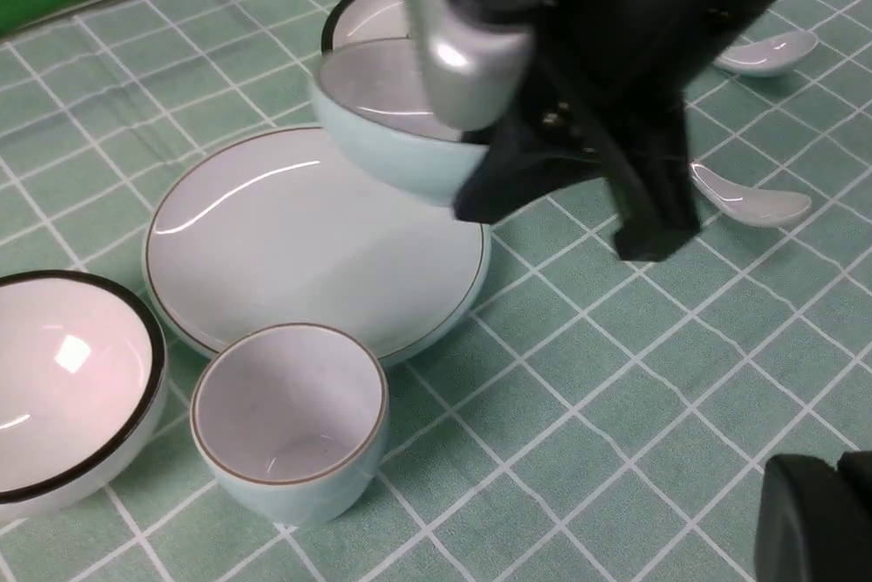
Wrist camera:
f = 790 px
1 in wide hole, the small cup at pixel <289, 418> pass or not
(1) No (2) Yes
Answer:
1
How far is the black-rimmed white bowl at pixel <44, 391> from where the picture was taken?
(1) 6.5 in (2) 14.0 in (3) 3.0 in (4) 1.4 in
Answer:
2
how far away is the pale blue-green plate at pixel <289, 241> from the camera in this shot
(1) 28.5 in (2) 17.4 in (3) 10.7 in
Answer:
2
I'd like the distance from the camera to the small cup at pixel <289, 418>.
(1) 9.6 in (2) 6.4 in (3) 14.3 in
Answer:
3
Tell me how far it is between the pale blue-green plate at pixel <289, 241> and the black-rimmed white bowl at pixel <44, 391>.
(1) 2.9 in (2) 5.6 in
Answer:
2
